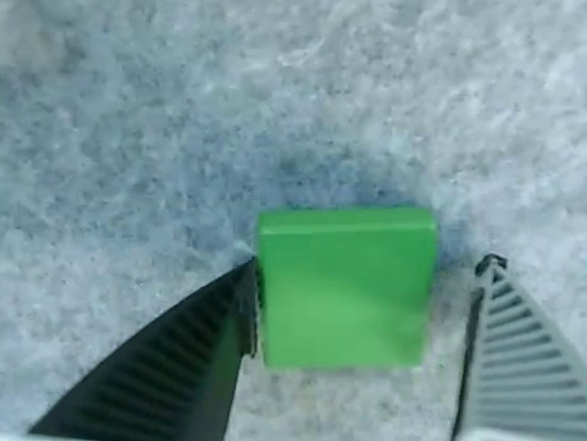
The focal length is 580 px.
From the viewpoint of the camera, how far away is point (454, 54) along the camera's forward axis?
0.349ft

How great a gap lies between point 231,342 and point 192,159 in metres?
0.037

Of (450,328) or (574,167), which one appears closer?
(574,167)

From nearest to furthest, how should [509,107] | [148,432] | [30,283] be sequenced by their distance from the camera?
1. [148,432]
2. [509,107]
3. [30,283]

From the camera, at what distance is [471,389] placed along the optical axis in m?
0.089

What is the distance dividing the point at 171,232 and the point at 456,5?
0.238 ft

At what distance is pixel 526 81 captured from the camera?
109 mm

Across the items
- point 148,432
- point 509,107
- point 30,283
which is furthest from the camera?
point 30,283

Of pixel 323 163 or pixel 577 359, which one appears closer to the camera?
pixel 577 359

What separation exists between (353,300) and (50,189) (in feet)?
0.222

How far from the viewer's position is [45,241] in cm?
12.7

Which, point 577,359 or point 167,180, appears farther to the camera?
point 167,180

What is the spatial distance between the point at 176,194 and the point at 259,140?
22mm

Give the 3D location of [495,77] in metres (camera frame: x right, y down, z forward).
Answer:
(0.038, -0.027, 0.108)

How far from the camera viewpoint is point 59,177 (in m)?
0.119

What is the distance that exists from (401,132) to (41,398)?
113 mm

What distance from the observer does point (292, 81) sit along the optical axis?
0.109m

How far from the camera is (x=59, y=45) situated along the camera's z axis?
10.6cm

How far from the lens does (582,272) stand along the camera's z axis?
0.128 metres

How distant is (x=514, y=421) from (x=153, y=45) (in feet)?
0.282

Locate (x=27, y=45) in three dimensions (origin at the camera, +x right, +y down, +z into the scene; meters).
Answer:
(-0.050, -0.033, 0.107)

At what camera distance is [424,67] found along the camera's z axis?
0.107m

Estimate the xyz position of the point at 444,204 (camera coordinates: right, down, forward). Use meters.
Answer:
(0.031, -0.003, 0.121)
